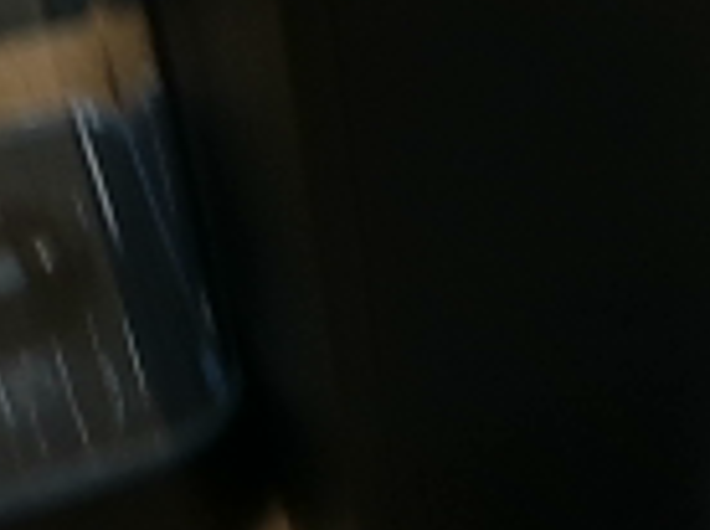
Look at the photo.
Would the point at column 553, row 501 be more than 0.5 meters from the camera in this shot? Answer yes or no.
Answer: no
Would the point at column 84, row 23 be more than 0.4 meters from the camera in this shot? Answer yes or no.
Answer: no
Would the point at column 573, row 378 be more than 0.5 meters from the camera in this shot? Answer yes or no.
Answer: no
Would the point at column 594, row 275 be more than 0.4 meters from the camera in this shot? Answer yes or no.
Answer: no
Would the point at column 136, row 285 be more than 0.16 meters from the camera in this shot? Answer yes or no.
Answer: yes
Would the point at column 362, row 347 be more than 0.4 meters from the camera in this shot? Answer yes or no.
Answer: no
